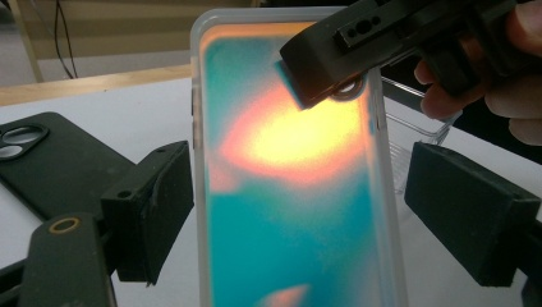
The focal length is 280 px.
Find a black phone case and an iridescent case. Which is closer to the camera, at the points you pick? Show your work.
Black phone case: at (64, 169), depth ≈ 22.8 cm
Iridescent case: at (298, 238), depth ≈ 8.6 cm
Comparison: 8.6 < 22.8
Closer to the camera: iridescent case
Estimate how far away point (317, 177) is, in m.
0.091
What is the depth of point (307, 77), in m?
0.101
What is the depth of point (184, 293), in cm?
17.3
